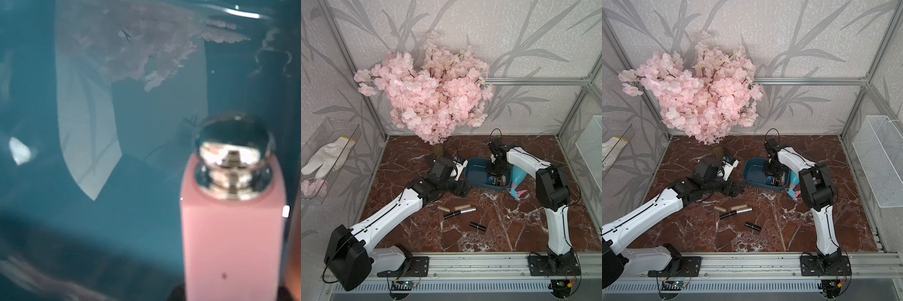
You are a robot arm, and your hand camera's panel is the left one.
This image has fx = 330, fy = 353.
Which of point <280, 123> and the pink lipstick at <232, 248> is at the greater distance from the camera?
Point <280, 123>.

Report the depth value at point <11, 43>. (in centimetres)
13.0cm.

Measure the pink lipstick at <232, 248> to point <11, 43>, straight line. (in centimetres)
10.8cm.

